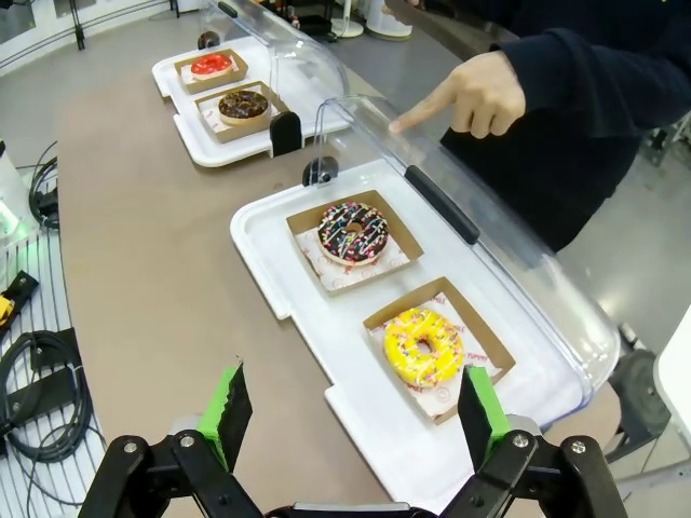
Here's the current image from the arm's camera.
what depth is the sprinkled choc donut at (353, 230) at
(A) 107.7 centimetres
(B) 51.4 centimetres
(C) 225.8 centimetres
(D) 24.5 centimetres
(B) 51.4 centimetres

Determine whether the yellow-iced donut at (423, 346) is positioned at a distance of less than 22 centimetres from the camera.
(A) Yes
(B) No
(B) No

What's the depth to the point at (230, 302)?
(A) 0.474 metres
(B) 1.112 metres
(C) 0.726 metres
(A) 0.474 metres

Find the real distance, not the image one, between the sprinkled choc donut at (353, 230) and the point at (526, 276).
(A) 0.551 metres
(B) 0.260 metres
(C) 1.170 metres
(B) 0.260 metres

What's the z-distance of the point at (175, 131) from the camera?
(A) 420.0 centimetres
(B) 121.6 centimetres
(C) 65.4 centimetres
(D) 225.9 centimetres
(C) 65.4 centimetres

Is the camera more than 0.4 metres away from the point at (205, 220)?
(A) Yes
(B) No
(A) Yes

